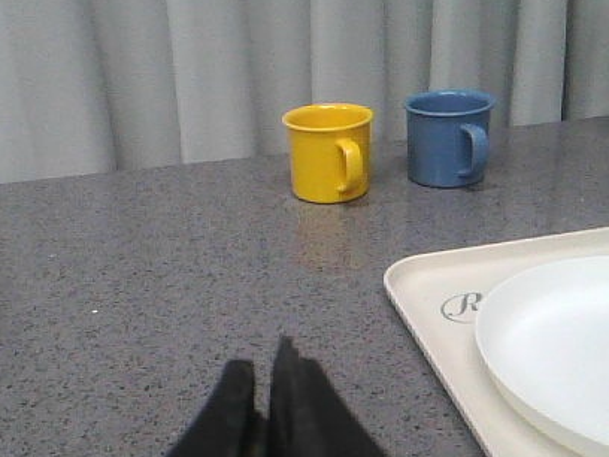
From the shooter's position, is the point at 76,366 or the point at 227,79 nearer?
the point at 76,366

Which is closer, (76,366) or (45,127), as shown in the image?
(76,366)

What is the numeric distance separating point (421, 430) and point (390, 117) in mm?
479

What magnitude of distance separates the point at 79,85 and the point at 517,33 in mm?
443

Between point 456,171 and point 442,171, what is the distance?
0.011m

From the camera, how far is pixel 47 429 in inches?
14.50

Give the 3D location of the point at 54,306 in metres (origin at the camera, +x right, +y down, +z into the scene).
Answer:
(-0.168, 0.053, 0.486)

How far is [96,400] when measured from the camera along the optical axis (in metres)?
0.388

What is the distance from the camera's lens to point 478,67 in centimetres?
76.8

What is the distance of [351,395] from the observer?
383 mm

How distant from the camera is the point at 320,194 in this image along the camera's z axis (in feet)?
2.054

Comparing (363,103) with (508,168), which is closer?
(508,168)

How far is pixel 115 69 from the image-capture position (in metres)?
0.711

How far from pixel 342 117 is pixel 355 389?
12.60 inches

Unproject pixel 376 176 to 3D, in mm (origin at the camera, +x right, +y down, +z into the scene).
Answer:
(67, -48, 684)

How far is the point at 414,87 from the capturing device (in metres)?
0.774

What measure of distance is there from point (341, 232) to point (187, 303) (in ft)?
0.490

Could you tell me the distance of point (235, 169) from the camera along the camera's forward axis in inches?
28.57

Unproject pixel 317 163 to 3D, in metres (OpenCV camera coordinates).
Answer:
(0.011, -0.054, 0.614)

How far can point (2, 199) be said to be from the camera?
0.681 meters

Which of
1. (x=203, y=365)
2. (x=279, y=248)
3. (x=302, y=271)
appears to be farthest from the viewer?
(x=279, y=248)

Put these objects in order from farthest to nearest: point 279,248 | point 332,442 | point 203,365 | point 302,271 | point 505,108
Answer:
point 505,108
point 279,248
point 302,271
point 203,365
point 332,442

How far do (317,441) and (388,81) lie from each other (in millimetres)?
706
